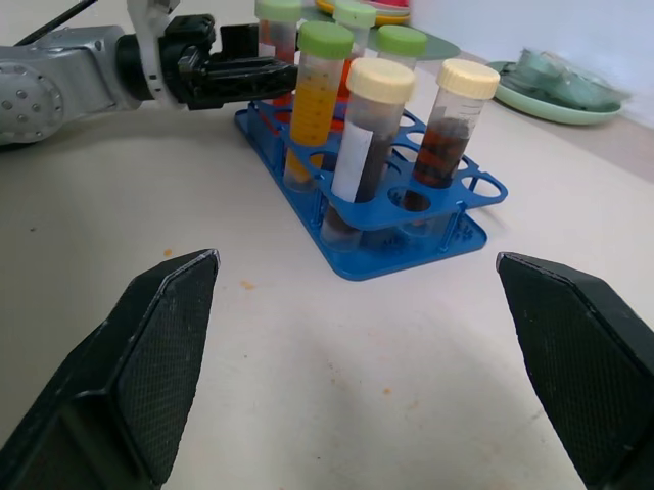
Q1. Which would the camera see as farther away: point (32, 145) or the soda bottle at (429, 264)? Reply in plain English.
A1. I don't see a soda bottle.

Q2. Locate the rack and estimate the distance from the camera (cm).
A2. (387, 261), 26.3cm

